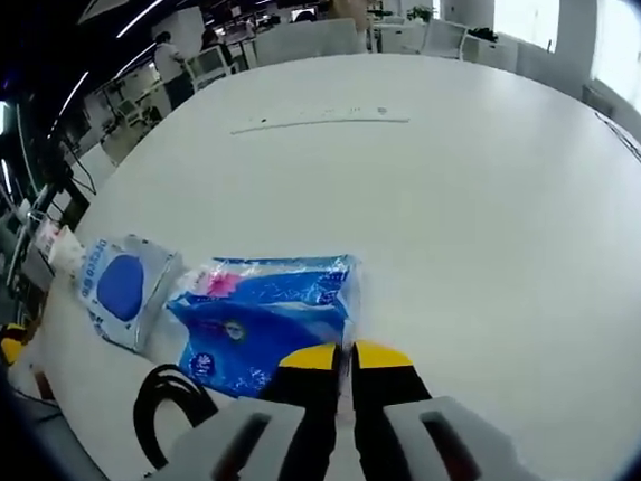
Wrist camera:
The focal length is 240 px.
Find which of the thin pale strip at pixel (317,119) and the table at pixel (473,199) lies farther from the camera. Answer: the thin pale strip
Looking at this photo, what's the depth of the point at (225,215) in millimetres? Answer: 281 mm
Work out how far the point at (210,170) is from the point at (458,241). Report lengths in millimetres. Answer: 369 mm
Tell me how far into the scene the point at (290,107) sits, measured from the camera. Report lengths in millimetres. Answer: 444 mm
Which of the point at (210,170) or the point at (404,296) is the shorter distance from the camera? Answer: the point at (404,296)
